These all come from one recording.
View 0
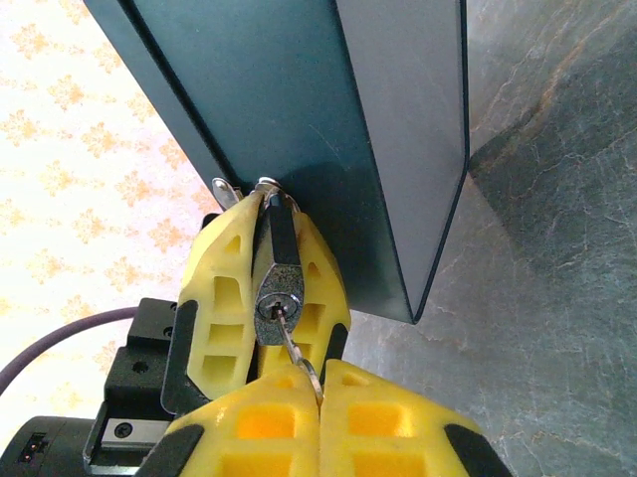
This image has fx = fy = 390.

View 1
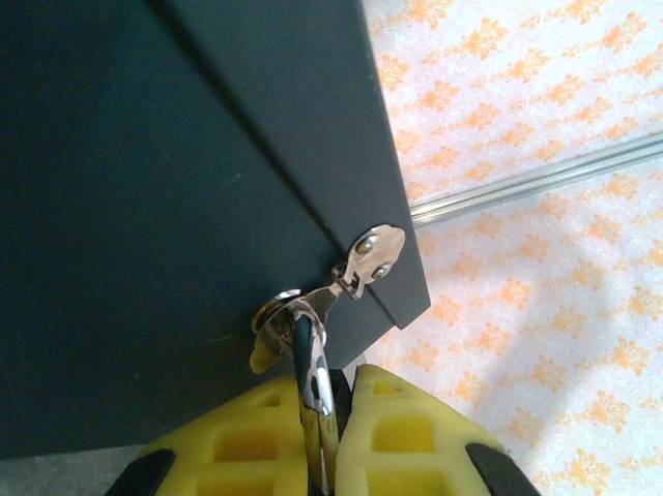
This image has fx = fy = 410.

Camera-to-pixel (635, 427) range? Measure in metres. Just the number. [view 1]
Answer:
0.596
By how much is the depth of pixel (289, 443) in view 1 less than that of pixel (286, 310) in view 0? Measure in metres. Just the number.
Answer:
0.043
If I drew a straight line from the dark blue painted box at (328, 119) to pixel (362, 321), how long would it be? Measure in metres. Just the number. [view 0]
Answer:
0.360
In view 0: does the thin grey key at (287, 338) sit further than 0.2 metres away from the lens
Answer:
no
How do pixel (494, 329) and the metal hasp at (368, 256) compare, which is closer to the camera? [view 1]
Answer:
metal hasp at (368, 256)
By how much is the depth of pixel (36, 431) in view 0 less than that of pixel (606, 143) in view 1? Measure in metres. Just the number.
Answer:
0.546
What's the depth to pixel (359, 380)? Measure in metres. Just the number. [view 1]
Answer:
0.086
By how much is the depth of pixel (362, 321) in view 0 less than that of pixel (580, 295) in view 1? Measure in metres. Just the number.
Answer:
0.256
